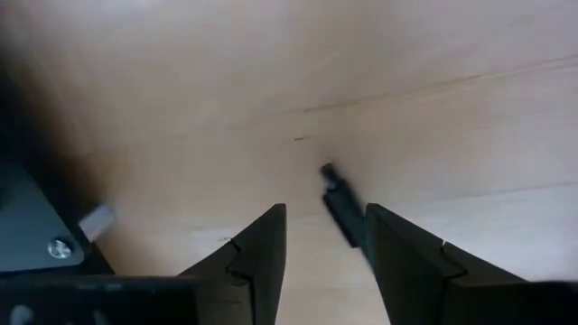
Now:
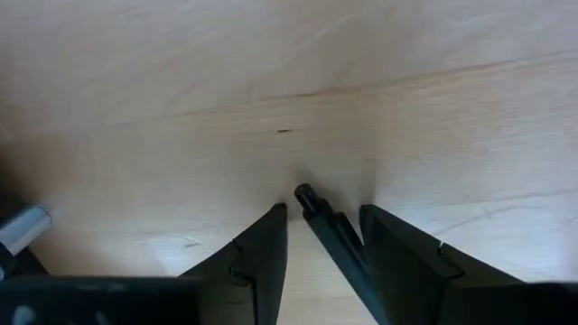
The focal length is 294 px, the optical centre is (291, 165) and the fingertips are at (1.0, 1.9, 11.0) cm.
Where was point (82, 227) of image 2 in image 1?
[141, 223]
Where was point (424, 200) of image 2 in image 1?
[428, 192]
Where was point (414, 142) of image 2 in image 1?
[414, 142]
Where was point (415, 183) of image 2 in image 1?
[420, 177]
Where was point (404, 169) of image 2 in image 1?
[407, 165]
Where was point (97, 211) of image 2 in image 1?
[152, 209]
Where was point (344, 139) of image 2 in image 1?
[353, 142]
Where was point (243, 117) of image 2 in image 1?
[267, 128]
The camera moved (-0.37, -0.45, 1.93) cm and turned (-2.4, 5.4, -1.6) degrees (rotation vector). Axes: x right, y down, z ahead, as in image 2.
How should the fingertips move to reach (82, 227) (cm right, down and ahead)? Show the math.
Same point in image 1: (141, 223)
Lens distortion: small
Without the rotation = (141, 223) rotated by (2.4, -5.4, 1.6) degrees = (104, 208)
Disparity in x = 104 - 82 = 22 px
Pixels from centre = 104 - 291 = -187 px
Depth = (focal length * move right - pixels from centre * move ahead) / disparity = (294 * (-0.37) - (-187) * 1.93) / 22 = (-108.78 - (-360.91)) / 22 = 252.13 / 22 = 11.5 cm
Right of the camera = (x - centre x) * depth / focal length = (82 - 291) * 11.5 / 294 = -8.2 cm
Down from the camera = (y - centre y) * depth / focal length = (227 - 165) * 11.5 / 294 = 2.4 cm
Offset = (right, down, depth) - fingertips = (-8.2, 2.4, 11.5) - (1.0, 1.9, 11.0) = (-9.2, 0.5, 0.5) cm
Between the fingers? no
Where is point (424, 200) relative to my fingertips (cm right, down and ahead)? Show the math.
Same point in image 1: (428, 192)
Lens distortion: small
Without the rotation = (428, 192) rotated by (2.4, -5.4, 1.6) degrees = (395, 182)
Disparity in x = 395 - 424 = -29 px
Pixels from centre = 395 - 291 = 104 px
Depth = (focal length * move right - pixels from centre * move ahead) / disparity = (294 * (-0.37) - 104 * 1.93) / (-29) = (-108.78 - 200.72) / (-29) = -309.5 / (-29) = 10.7 cm
Right of the camera = (x - centre x) * depth / focal length = (424 - 291) * 10.7 / 294 = 4.8 cm
Down from the camera = (y - centre y) * depth / focal length = (200 - 165) * 10.7 / 294 = 1.3 cm
Offset = (right, down, depth) - fingertips = (4.8, 1.3, 10.7) - (1.0, 1.9, 11.0) = (3.8, -0.6, -0.3) cm
Between the fingers? maybe
